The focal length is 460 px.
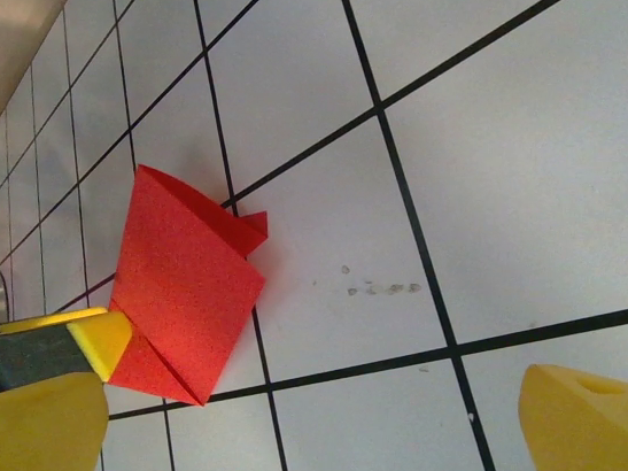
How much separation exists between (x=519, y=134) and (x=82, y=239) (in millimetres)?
356

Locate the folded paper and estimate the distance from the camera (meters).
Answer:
(185, 285), 0.241 meters

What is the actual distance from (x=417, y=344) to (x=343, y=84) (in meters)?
0.12

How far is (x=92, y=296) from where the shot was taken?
1.189ft

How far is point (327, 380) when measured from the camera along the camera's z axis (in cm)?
20.0

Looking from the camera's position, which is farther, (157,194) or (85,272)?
(85,272)

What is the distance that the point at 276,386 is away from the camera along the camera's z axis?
220 millimetres

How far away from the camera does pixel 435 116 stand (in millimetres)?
172

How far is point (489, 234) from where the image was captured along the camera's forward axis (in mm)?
157

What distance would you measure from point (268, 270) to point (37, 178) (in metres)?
0.38

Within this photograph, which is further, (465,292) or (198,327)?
(198,327)

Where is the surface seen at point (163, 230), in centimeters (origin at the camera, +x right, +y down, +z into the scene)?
(-8.0, -0.3, 24.0)

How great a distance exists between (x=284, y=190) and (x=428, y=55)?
0.09m

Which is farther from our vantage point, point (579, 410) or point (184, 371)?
point (184, 371)

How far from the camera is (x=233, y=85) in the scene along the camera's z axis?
0.25 meters

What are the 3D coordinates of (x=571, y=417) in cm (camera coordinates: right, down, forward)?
(4.3, 3.1, 7.8)

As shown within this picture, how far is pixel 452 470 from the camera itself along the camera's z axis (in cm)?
16.1

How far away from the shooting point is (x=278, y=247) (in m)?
0.22
